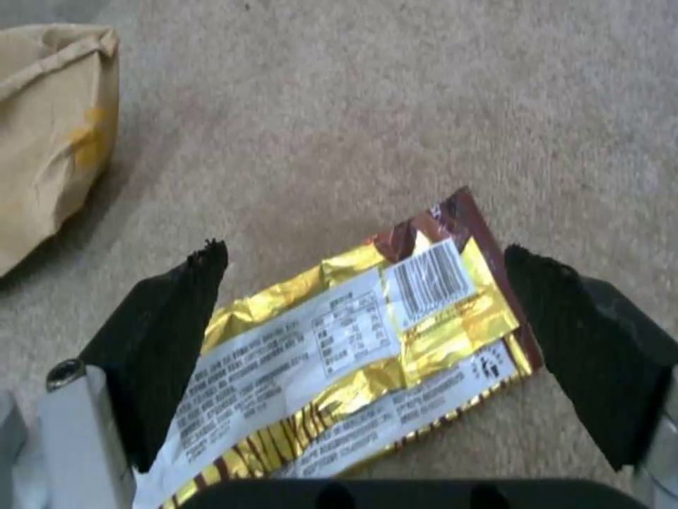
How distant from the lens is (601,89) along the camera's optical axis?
0.221 meters

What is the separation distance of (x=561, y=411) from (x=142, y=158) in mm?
273

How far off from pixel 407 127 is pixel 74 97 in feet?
0.643

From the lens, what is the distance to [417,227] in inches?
7.10

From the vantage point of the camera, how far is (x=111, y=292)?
0.649 feet

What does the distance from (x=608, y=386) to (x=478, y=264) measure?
0.090 metres

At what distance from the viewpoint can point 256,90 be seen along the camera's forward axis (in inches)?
10.26

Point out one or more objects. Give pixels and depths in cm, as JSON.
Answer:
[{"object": "paper bag", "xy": [49, 128], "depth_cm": 19.1}, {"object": "wrapper", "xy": [353, 340], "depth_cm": 15.9}]

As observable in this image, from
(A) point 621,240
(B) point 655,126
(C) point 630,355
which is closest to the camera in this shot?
(C) point 630,355

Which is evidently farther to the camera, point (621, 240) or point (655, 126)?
point (655, 126)

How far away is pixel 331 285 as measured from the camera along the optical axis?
0.169 meters

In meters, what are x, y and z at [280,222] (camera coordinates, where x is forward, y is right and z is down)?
(0.206, -0.036, -0.014)

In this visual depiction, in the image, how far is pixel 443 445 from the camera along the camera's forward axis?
0.148m

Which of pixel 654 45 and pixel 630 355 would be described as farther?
pixel 654 45

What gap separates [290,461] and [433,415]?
6.3cm

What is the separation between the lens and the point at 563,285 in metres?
0.096

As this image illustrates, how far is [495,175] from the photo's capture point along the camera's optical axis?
0.657ft

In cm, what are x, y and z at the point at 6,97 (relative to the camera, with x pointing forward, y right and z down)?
(18.6, -18.1, -6.4)
